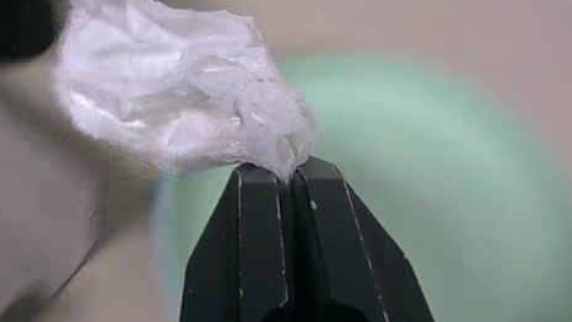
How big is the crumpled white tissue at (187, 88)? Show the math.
Real size ≈ 6.3 cm
Edge pixels: (58, 43), (314, 132)
Size in the image = √((314 - 58)² + (132 - 43)²) = 271 px
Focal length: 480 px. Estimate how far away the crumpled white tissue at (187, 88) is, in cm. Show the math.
Distance = focal length × real size / size in the image = 480 × 6.3 / 271 = 11.2 cm
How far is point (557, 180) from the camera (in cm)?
23.7
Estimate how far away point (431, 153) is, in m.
0.242
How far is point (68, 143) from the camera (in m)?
0.232
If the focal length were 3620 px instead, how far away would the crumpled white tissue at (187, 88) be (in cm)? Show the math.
Distance = focal length × real size / size in the image = 3620 × 6.3 / 271 = 84.2 cm
